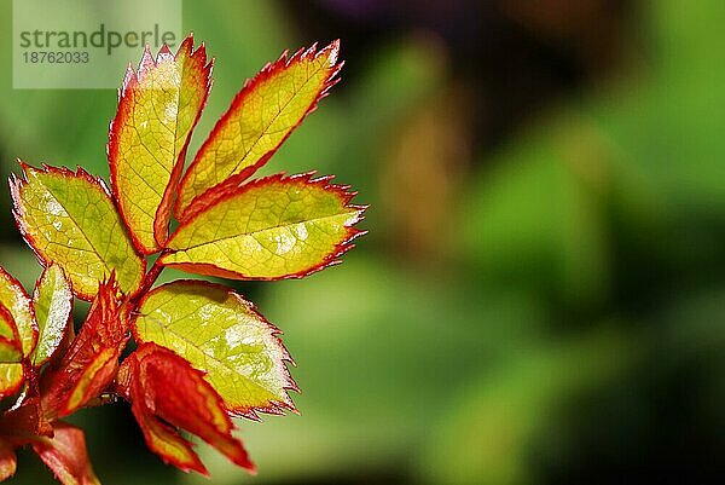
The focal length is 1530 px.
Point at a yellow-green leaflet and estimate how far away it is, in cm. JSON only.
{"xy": [155, 138], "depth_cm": 15.5}
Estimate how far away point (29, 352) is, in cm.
14.8
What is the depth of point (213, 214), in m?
0.154
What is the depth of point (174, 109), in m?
0.157
